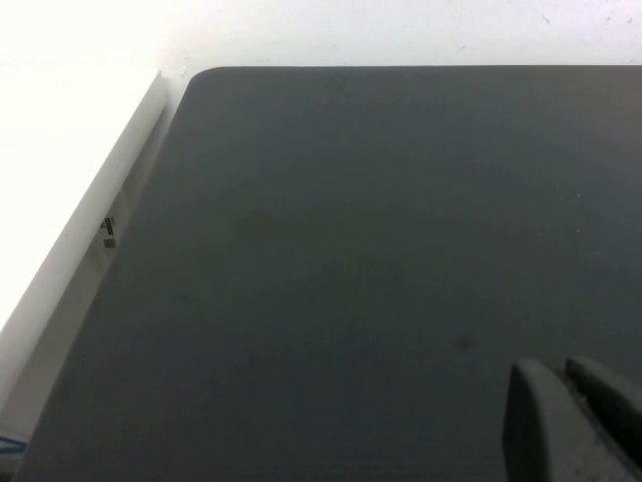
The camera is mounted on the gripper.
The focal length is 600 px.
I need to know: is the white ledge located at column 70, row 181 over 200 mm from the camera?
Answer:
yes
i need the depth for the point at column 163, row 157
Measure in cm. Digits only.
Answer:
48.8
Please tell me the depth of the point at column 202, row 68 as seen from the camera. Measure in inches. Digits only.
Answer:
25.0
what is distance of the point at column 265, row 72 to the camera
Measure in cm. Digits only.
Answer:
60.9
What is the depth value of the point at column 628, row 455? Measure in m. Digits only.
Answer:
0.082
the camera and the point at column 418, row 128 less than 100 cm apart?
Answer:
yes
